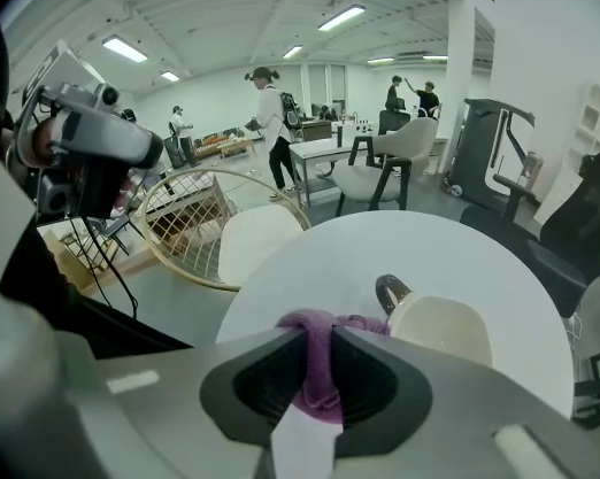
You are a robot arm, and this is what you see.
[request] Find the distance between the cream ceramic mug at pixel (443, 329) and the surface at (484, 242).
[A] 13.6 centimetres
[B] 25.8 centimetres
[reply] B
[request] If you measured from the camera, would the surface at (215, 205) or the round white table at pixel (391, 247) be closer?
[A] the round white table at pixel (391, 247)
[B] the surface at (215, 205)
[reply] A
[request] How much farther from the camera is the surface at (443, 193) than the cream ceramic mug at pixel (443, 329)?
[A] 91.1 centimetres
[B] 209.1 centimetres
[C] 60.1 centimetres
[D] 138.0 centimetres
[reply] D
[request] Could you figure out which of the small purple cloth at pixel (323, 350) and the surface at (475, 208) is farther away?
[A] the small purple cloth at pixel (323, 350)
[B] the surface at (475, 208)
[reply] B
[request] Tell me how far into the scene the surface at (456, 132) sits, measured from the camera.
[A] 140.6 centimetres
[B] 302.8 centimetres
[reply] A
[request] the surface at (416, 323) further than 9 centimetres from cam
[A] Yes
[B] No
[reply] A
